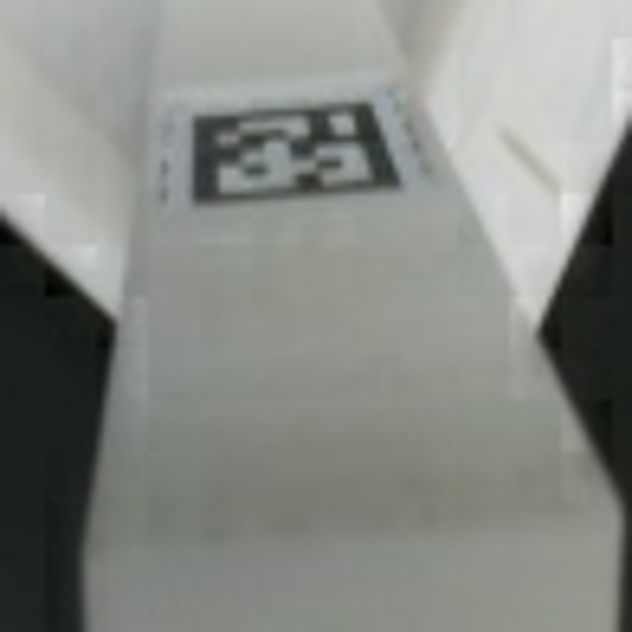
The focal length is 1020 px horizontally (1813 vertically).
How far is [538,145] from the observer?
0.16m

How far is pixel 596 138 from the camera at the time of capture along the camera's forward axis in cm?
16.1

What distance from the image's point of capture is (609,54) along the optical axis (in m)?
0.16

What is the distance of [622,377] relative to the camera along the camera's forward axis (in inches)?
7.91

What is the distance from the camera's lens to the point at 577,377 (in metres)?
0.20

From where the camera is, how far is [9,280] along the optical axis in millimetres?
191

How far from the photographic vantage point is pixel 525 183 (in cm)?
16.2

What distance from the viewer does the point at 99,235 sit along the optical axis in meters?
0.16

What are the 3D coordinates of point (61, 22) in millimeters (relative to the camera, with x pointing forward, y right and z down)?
(179, -45, -29)

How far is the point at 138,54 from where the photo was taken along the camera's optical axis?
18.1cm

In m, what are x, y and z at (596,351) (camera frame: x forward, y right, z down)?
(0.200, 0.054, 0.004)
